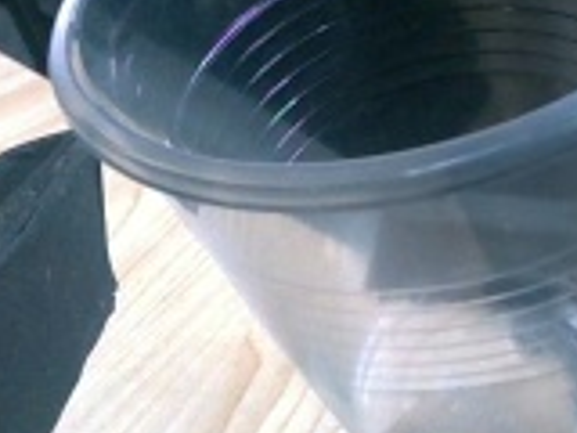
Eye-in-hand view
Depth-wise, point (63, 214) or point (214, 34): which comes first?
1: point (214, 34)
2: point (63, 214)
2
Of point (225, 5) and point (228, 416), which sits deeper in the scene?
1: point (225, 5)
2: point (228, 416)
2
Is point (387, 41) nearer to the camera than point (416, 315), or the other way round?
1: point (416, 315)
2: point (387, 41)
1
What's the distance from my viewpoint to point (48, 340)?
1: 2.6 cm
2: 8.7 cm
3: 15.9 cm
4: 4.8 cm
2
